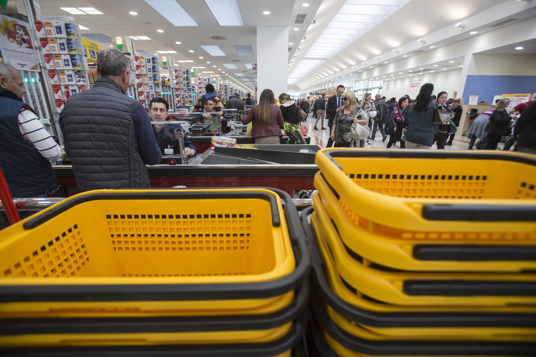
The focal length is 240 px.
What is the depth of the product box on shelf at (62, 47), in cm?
450.4
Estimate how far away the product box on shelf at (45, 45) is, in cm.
446.1
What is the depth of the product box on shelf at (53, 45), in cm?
447.7
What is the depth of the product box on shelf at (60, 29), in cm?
439.8
